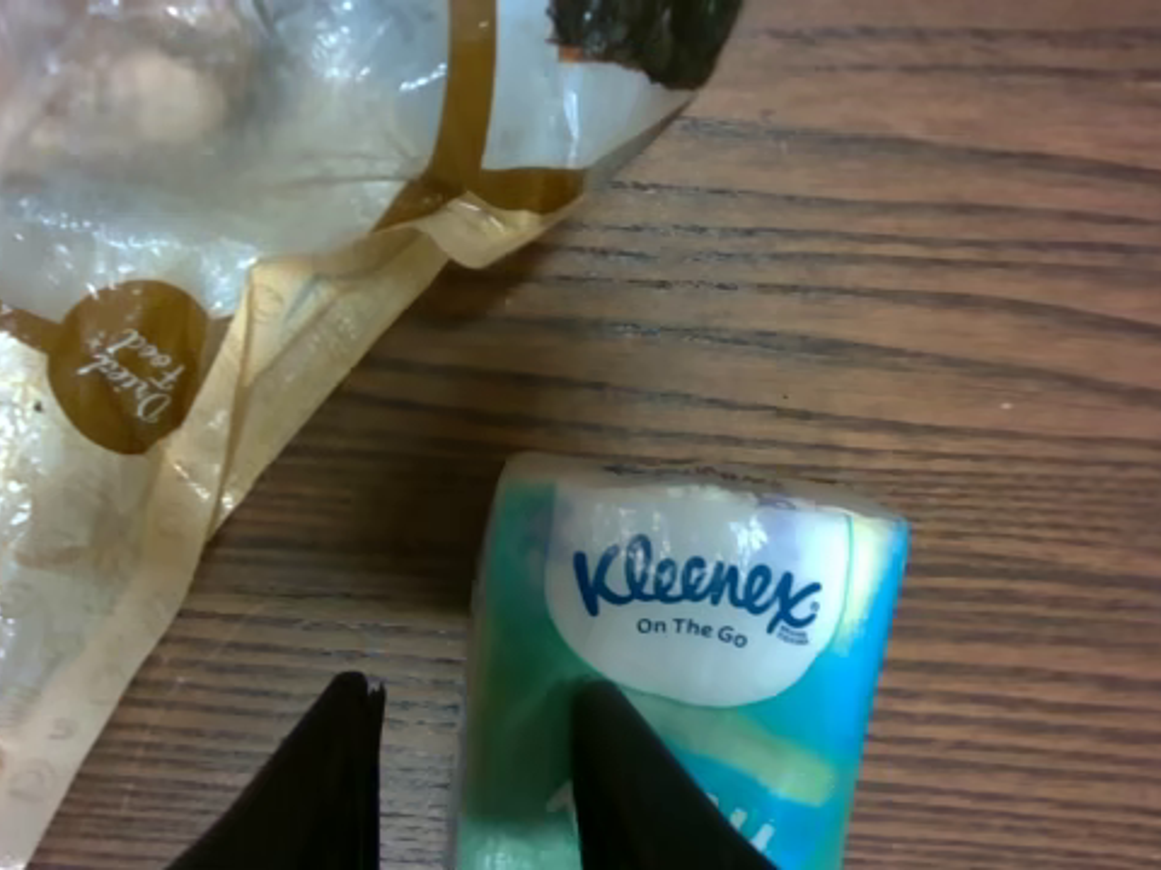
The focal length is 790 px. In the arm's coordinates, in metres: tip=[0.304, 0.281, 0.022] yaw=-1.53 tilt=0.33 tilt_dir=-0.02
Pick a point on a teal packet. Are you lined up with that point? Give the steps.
Teal packet: pixel (690, 583)
Spot straight below the gripper: (497, 718)
Gap right in the picture ~ 0.022 m
Gap up in the picture ~ 0.018 m
Picture right, in the arm's axes = (cos(yaw), sin(yaw)) = (cos(-1.53), sin(-1.53)) = (0.041, -0.999)
Picture up, in the arm's axes = (-sin(yaw), cos(yaw)) = (0.999, 0.041)
Move = gap right * picture right + gap up * picture up = 0.022 * (0.041, -0.999) + 0.018 * (0.999, 0.041) = (0.019, -0.021) m
New position = tip + move = (0.304, 0.281) + (0.019, -0.021) = (0.323, 0.260) m
Distance to move = sqrt(0.019**2 + (-0.021)**2) = 0.028 m
Lined up (within 0.02 m)? 0.028 >= 0.02, so no
